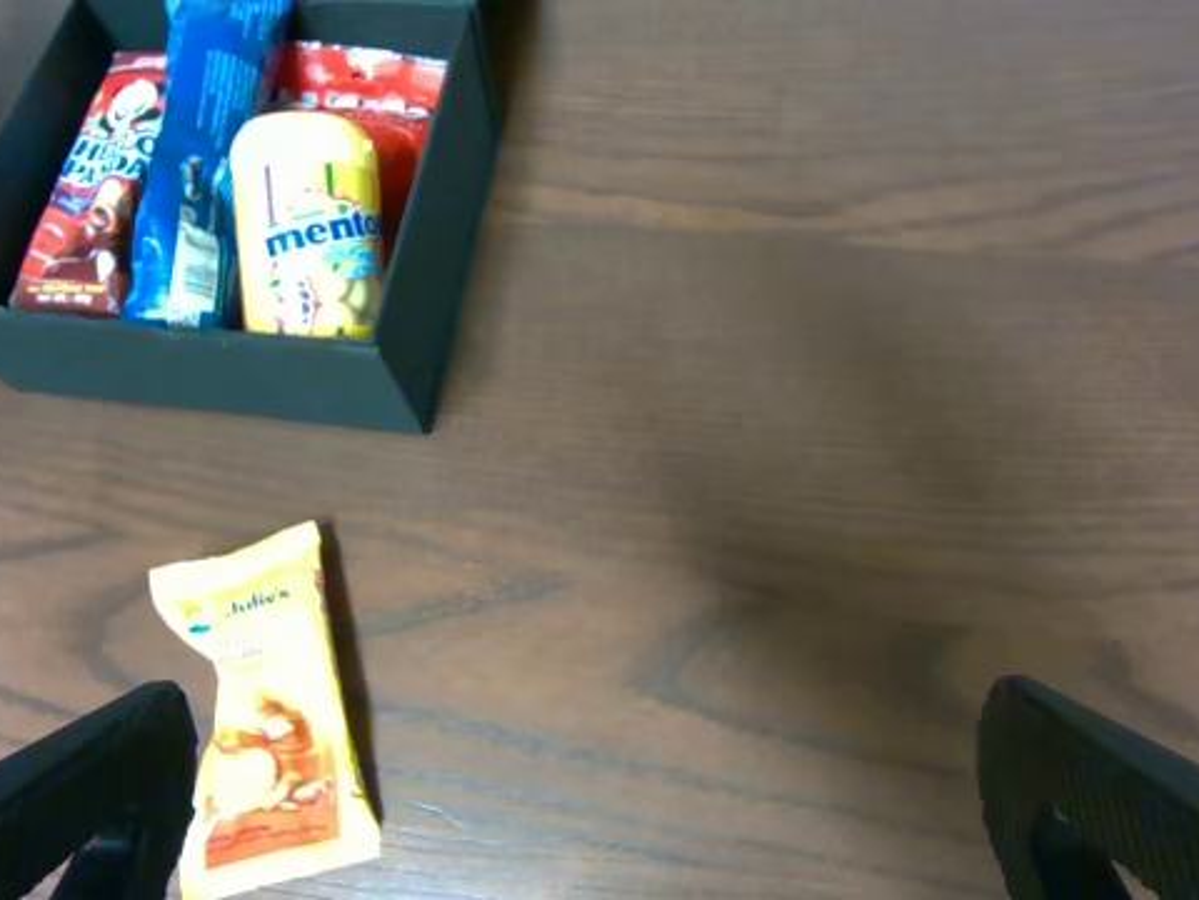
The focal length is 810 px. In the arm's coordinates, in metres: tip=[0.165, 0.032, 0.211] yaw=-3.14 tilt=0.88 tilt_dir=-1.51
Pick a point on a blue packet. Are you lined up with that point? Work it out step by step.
Blue packet: at (223, 46)
Spot straight below the gripper: (618, 806)
Error right in the picture: about -0.161 m
Error up in the picture: about 0.288 m
Picture right, in the arm's axes = (cos(yaw), sin(yaw)) = (cos(-3.14), sin(-3.14)) = (-1.000, -0.002)
Picture up, in the arm's axes = (-sin(yaw), cos(yaw)) = (0.002, -1.000)
Move = error right * picture right + error up * picture up = -0.161 * (-1.000, -0.002) + 0.288 * (0.002, -1.000) = (0.162, -0.288) m
New position = tip + move = (0.165, 0.032) + (0.162, -0.288) = (0.327, -0.256) m
Length of the move = sqrt(0.162^2 + (-0.288)^2) = 0.330 m
Lined up (within 0.02 m)? 0.330 >= 0.02, so no
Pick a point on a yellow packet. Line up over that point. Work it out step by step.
Yellow packet: at (286, 823)
Spot straight below the gripper: (618, 806)
Error right in the picture: about -0.115 m
Error up in the picture: about -0.008 m
Picture right, in the arm's axes = (cos(yaw), sin(yaw)) = (cos(-3.14), sin(-3.14)) = (-1.000, -0.002)
Picture up, in the arm's axes = (-sin(yaw), cos(yaw)) = (0.002, -1.000)
Move = error right * picture right + error up * picture up = -0.115 * (-1.000, -0.002) + (-0.008) * (0.002, -1.000) = (0.115, 0.008) m
New position = tip + move = (0.165, 0.032) + (0.115, 0.008) = (0.280, 0.040) m
Length of the move = sqrt(0.115^2 + 0.008^2) = 0.115 m
Lined up to begin with (within 0.02 m)? 0.115 >= 0.02, so no
